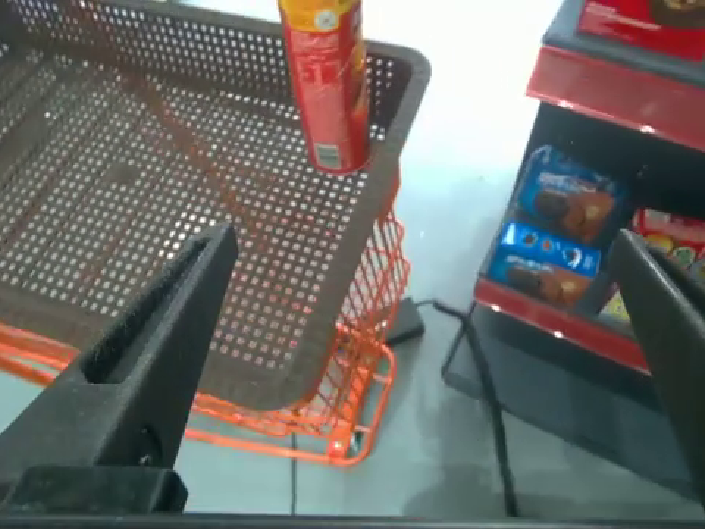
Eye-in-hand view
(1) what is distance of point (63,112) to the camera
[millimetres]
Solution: Around 519 mm.
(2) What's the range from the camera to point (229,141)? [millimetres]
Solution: Around 491 mm.
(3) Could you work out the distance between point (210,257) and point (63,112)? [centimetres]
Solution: Around 51.1 cm.
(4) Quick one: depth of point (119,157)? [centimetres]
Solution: Around 48.9 cm.
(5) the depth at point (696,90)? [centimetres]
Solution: Around 33.0 cm.
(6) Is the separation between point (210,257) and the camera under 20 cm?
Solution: Yes.
